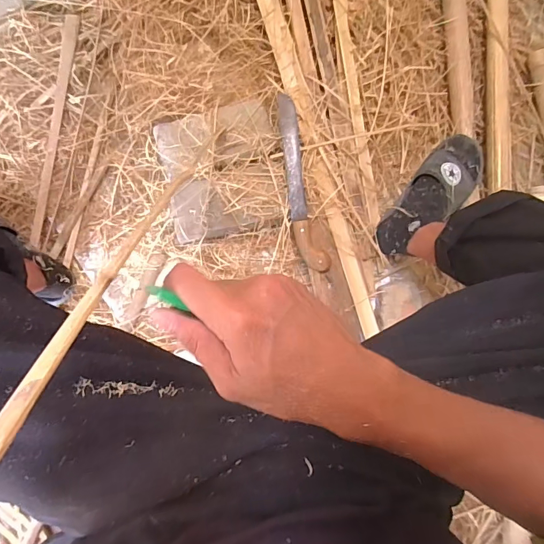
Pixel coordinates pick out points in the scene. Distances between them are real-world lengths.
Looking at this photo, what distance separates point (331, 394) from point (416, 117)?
767mm

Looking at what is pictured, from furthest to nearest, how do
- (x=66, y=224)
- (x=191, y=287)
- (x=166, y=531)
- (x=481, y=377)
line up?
(x=66, y=224) > (x=481, y=377) > (x=166, y=531) > (x=191, y=287)

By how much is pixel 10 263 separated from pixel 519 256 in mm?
596

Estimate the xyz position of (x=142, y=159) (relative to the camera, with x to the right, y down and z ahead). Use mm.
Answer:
(-238, -206, 728)

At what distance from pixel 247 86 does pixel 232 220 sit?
29.4 cm

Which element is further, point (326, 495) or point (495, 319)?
point (495, 319)

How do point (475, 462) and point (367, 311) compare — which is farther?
point (367, 311)

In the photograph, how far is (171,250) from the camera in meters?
0.742

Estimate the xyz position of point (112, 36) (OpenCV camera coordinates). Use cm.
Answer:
(-30.2, -44.5, 74.3)

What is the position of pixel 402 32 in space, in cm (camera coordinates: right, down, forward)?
(25.7, -47.4, 81.8)

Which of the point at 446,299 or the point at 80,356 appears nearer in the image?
the point at 80,356

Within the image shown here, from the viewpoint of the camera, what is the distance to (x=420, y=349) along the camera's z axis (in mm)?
421

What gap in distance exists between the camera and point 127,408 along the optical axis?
33.4 cm

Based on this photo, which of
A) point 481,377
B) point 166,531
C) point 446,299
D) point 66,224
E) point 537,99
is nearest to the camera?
point 166,531

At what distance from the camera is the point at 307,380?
0.749ft

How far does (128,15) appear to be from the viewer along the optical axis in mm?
735

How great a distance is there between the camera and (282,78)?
0.762m

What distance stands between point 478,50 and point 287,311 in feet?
2.983

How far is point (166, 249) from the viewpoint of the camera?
2.433ft

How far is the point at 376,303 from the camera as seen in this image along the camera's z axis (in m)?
0.790

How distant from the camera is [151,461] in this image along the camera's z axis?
13.39 inches

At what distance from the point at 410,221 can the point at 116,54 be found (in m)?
0.615

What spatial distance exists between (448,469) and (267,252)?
0.556 metres
